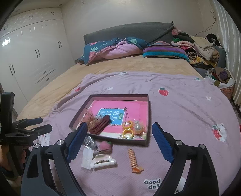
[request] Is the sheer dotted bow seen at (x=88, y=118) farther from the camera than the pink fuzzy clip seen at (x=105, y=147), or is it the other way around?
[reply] The sheer dotted bow.
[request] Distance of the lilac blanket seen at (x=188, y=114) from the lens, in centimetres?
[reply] 30.0 centimetres.
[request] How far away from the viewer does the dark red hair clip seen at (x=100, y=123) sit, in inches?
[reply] 13.6 inches.
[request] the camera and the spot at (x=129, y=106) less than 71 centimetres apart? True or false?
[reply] True.
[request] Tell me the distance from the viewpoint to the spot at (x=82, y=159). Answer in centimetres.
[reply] 24.4 centimetres.
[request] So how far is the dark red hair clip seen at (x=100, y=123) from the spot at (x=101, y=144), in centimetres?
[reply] 10.3 centimetres.
